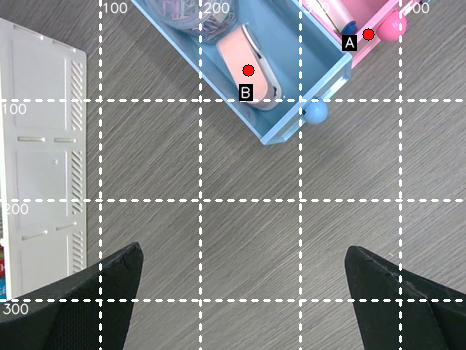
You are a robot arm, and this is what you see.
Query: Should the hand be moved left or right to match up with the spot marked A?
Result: Right
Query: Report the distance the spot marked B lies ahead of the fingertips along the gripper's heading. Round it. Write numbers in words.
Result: Fifteen centimetres
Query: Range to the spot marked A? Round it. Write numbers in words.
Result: Twenty centimetres
